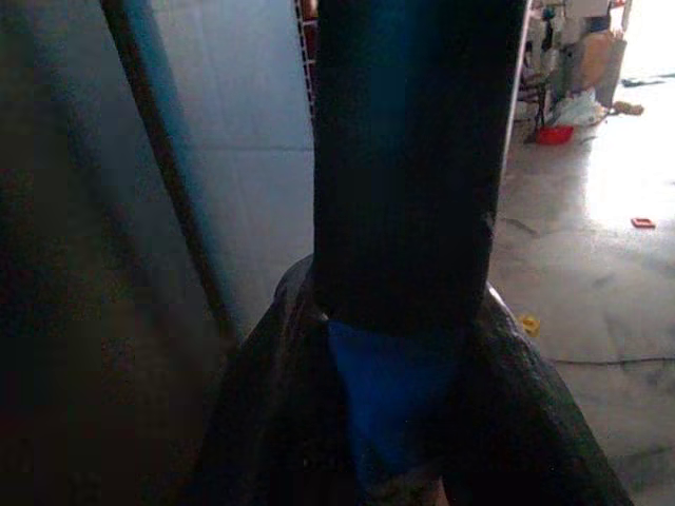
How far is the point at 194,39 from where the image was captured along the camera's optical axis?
2.287ft

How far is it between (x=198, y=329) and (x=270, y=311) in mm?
861

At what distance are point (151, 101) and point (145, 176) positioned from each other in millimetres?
149

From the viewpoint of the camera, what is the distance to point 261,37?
63.3 centimetres

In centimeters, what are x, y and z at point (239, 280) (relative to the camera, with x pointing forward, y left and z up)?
(93.9, 21.3, -7.2)

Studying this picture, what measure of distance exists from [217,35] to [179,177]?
0.30 metres

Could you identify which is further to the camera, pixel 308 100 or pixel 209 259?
pixel 209 259

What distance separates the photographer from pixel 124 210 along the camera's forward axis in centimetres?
70.3

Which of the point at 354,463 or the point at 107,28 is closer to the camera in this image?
the point at 354,463

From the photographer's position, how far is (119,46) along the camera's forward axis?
708 millimetres

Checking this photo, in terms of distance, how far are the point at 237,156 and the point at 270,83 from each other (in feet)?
0.53

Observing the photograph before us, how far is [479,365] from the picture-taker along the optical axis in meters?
0.06

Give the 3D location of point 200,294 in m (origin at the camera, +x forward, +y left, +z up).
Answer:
(0.877, 0.279, -0.095)

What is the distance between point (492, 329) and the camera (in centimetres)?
6.5

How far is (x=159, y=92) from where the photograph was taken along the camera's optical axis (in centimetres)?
77.9

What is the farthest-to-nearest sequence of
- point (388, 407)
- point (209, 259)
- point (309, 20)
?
1. point (209, 259)
2. point (309, 20)
3. point (388, 407)

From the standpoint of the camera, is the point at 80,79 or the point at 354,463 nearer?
the point at 354,463

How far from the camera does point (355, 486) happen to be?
63mm

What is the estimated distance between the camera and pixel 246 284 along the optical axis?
0.94m

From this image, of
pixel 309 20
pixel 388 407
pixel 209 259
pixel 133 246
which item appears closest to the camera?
pixel 388 407

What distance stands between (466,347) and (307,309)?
0.03m

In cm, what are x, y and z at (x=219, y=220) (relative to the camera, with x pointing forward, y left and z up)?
(88.0, 24.1, 5.6)

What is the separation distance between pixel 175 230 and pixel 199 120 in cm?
20.6
